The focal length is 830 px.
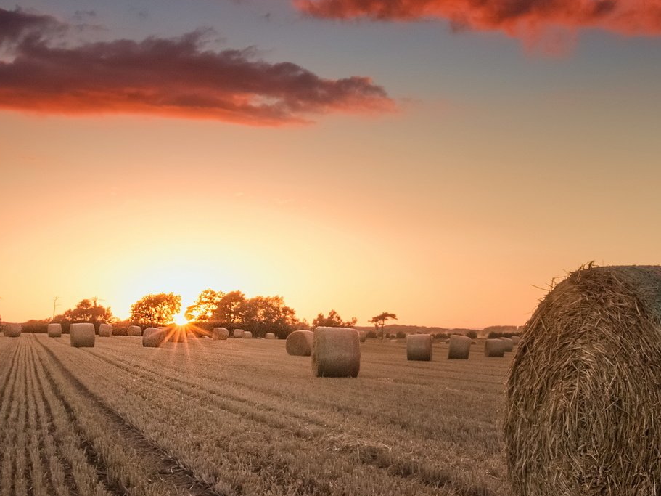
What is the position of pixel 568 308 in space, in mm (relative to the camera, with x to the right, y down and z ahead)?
(1932, 499, 6570)

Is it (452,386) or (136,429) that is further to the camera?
(452,386)

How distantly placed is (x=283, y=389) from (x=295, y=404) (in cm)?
330

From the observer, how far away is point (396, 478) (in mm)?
8830

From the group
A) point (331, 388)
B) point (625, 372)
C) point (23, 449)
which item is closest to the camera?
point (625, 372)

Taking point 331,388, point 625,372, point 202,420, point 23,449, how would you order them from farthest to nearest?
point 331,388
point 202,420
point 23,449
point 625,372

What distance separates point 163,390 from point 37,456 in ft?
29.5

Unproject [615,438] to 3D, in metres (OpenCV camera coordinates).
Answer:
(2.03, 1.37, 5.72)

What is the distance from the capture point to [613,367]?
5870 mm

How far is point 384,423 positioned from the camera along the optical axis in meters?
13.4

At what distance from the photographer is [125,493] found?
28.4 feet

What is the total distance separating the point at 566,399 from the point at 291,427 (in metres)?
7.15

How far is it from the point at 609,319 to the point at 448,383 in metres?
16.7

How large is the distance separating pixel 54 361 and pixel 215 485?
2685cm

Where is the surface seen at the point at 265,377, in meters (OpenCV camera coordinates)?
(-1.73, 3.64, 24.12)

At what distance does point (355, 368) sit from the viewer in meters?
25.4

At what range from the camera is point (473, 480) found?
330 inches

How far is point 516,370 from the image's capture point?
7.11m

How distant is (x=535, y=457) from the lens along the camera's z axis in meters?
6.59

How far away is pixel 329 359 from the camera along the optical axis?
25104 millimetres

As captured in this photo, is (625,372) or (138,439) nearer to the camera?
(625,372)

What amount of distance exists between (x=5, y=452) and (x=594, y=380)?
8190mm
